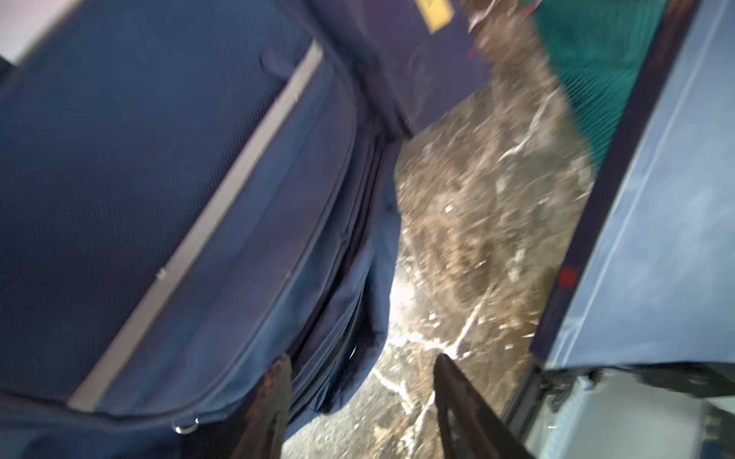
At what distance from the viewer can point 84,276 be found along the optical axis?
126 mm

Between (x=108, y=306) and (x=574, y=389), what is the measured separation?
537 millimetres

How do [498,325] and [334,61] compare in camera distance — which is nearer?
[334,61]

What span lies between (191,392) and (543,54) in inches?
23.20

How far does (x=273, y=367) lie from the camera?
3.21 inches

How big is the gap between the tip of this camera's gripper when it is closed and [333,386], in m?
0.125

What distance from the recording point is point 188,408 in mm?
135

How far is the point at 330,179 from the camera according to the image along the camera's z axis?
0.179 m

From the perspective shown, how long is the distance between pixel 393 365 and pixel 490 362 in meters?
0.142

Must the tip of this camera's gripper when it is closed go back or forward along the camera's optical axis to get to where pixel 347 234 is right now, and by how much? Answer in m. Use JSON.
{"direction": "forward", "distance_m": 0.088}

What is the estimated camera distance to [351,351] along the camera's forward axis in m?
0.204

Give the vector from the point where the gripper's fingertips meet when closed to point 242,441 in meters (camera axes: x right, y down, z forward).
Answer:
(-0.027, -0.004, -0.037)

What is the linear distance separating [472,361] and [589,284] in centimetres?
24.8

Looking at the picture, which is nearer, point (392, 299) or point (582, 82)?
point (392, 299)

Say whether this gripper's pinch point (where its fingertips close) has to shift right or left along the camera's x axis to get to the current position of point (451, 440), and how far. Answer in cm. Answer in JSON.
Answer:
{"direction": "right", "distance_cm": 2.8}

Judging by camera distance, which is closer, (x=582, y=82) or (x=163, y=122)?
(x=163, y=122)

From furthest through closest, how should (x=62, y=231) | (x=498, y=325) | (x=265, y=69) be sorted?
1. (x=498, y=325)
2. (x=265, y=69)
3. (x=62, y=231)

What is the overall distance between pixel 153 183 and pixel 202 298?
6.4 cm

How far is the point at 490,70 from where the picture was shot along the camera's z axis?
1.174 ft

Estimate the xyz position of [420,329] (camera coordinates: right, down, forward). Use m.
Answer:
(0.063, 0.106, 0.274)

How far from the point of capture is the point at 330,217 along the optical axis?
0.589 ft

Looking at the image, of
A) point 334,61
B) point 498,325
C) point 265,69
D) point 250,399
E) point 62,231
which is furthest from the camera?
point 498,325

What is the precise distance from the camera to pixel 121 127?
0.435 feet

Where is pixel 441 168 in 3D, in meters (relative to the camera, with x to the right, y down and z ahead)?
(0.095, -0.059, 0.304)

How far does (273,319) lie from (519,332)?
0.330m

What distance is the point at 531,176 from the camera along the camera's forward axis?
1.246 feet

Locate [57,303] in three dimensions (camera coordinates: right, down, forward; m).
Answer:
(-0.144, 0.036, 0.122)
